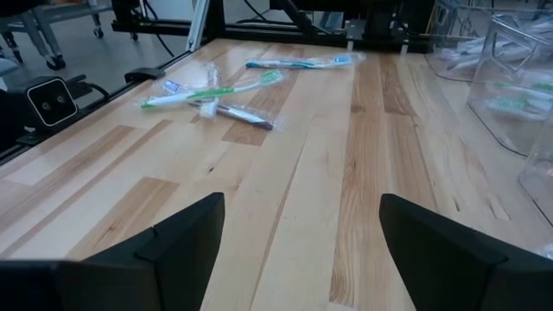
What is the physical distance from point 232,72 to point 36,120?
274 millimetres

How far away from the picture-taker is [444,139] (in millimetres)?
312

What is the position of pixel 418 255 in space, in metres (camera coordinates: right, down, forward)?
(0.042, 0.029, 0.082)

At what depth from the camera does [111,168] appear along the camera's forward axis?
266mm

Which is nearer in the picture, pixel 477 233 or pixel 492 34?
pixel 477 233

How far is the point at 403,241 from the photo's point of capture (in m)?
0.090

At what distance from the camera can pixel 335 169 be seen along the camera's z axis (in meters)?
0.269

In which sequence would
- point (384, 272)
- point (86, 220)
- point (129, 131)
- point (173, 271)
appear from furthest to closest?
point (129, 131)
point (86, 220)
point (384, 272)
point (173, 271)

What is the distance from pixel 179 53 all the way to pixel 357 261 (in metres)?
0.530

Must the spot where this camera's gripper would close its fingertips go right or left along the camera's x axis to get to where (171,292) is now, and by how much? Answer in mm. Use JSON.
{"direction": "left", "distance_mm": 36}

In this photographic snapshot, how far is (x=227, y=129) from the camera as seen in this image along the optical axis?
327mm

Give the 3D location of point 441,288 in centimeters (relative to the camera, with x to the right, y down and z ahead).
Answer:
(4.3, 3.5, 7.3)

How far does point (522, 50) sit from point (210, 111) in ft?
1.165

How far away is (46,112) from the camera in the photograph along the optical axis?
301mm

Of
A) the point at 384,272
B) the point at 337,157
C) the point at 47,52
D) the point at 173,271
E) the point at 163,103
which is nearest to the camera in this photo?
the point at 173,271

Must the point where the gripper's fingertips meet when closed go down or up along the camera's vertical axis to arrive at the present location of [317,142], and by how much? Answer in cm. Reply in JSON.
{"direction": "up", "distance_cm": 3.4}

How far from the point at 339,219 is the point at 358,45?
47.7 centimetres

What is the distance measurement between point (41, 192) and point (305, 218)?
227mm

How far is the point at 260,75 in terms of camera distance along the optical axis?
0.469 m

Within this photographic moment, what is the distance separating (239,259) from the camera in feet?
0.624

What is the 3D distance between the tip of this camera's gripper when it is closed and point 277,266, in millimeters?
95

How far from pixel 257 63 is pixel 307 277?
1.321 ft

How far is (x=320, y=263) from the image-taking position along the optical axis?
188 mm

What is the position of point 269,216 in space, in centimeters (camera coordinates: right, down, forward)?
(-0.6, 4.7, 22.1)

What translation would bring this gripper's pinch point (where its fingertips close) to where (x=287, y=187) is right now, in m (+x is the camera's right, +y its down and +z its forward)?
(-0.001, 0.009, 0.139)

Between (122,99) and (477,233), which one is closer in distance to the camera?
(477,233)

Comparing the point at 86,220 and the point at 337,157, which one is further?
the point at 337,157
